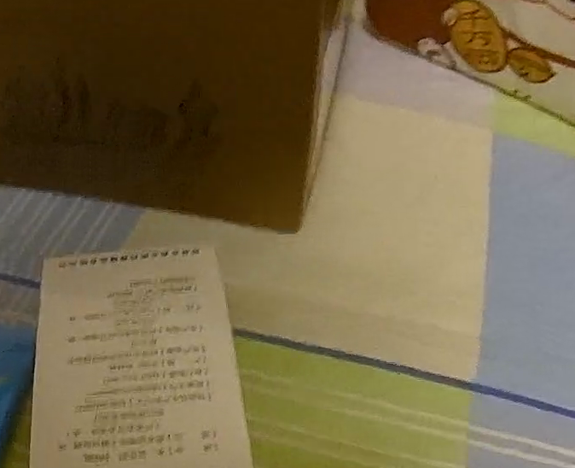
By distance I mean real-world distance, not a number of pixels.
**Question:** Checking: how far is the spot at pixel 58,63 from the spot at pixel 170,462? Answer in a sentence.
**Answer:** My estimate is 15.4 cm.

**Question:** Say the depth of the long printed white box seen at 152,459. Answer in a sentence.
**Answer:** The camera is 15.1 cm from the long printed white box seen at 152,459.

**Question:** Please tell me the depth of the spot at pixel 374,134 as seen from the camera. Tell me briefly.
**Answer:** 32.7 cm from the camera.

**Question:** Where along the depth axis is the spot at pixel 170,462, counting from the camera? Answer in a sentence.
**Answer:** I'd estimate 15.1 cm.

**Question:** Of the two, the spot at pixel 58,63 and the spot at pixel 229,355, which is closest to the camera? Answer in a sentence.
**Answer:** That would be the spot at pixel 229,355.

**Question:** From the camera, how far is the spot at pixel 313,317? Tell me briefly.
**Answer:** Estimated at 23.5 cm.

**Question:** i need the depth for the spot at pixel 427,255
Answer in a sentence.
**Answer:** The spot at pixel 427,255 sits about 26.5 cm away.

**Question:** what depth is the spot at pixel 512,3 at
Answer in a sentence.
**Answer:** I'd estimate 34.0 cm.

